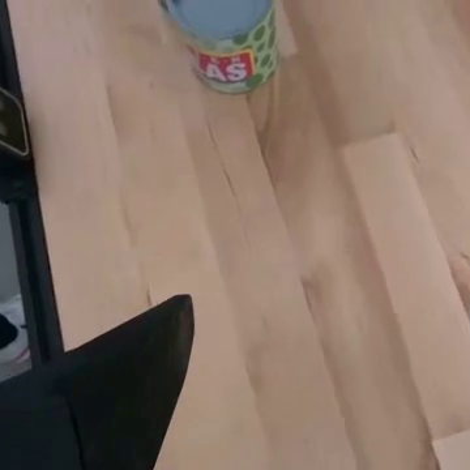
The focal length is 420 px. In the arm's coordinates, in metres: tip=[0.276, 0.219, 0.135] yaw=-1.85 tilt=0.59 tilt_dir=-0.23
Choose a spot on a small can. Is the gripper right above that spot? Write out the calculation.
Small can: pixel (229, 30)
Spot straight below the gripper: (323, 326)
Error right in the picture ≈ -0.054 m
Error up in the picture ≈ 0.166 m
Picture right, in the arm's axes = (cos(yaw), sin(yaw)) = (cos(-1.85), sin(-1.85)) = (-0.276, -0.961)
Picture up, in the arm's axes = (-sin(yaw), cos(yaw)) = (0.961, -0.276)
Move = error right × picture right + error up × picture up = -0.054 × (-0.276, -0.961) + 0.166 × (0.961, -0.276) = (0.174, 0.006) m
New position = tip + move = (0.276, 0.219) + (0.174, 0.006) = (0.450, 0.225) m
Length of the move = √(0.174² + 0.006²) = 0.174 m
Lined up (within 0.02 m)? 0.174 ≥ 0.02, so no
